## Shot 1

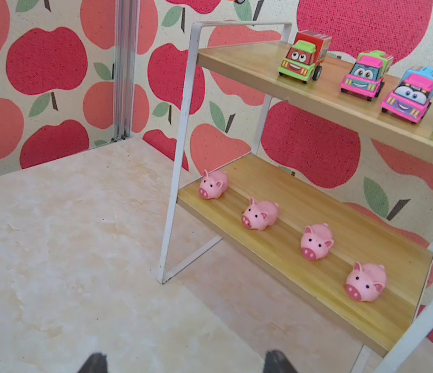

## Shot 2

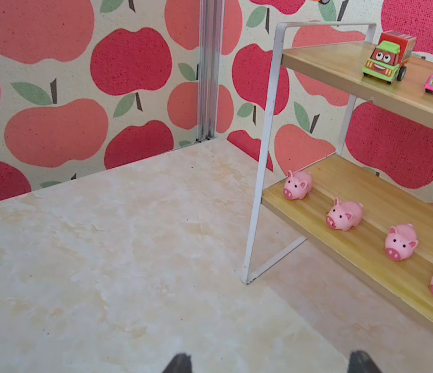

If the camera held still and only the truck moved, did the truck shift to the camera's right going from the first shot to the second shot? yes
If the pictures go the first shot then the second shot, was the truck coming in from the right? no
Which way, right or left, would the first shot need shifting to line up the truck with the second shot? right
